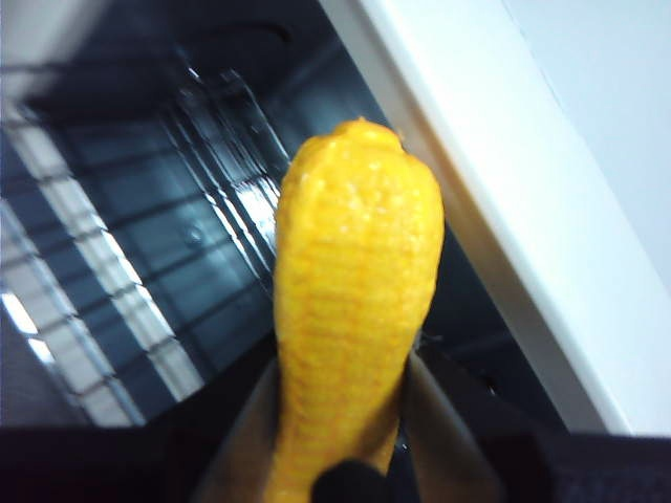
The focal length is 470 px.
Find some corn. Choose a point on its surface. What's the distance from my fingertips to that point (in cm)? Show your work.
Where the fingertips would meet: at (343, 341), depth ~ 13.4 cm
Corn: at (360, 210), depth ~ 9.3 cm
Forward = object depth - fingertip depth = 9.3 - 13.4 = -4.1 cm
Right of the fingertips ~ 0.3 cm
Down from the fingertips ~ -3.4 cm
Distance = sqrt(forward**2 + right**2 + down**2) = sqrt((-4.1)**2 + 0.3**2 + (-3.4)**2) = 5.3 cm
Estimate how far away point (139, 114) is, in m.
0.264
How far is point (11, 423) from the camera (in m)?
0.192
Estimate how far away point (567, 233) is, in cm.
15.2
